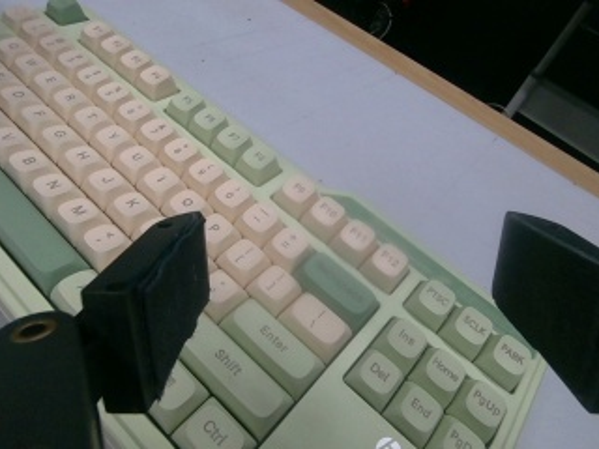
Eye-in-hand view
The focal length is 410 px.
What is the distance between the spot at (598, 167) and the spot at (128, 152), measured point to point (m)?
approx. 1.689 m
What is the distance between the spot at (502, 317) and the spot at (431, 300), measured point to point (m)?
approx. 0.041 m
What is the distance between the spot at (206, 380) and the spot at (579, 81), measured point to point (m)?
approx. 1.645 m
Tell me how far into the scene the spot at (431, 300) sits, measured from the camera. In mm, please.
approx. 176 mm
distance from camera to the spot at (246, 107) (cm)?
approx. 30.7 cm
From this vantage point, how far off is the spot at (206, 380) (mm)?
approx. 144 mm
